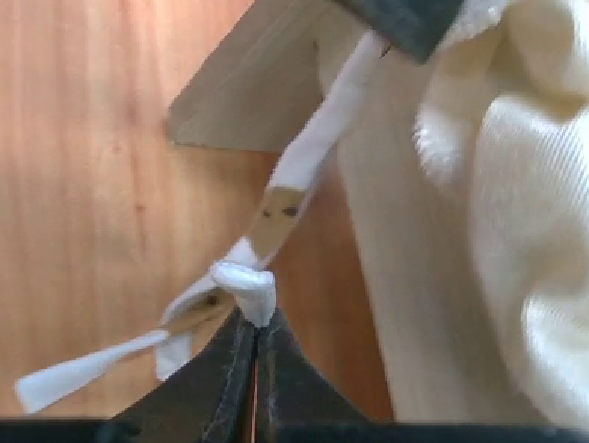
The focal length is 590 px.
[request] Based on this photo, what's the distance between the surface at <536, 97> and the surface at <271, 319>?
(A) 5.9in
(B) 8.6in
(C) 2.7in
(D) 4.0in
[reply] (C) 2.7in
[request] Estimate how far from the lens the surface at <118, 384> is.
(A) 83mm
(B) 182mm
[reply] (B) 182mm
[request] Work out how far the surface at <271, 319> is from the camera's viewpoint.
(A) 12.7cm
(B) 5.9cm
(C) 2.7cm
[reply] (A) 12.7cm
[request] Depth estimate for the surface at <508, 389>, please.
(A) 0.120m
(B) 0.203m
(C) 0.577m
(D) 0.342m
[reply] (A) 0.120m
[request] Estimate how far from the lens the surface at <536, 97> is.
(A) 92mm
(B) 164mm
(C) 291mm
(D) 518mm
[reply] (A) 92mm
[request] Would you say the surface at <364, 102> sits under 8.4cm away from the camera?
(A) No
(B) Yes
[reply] (A) No
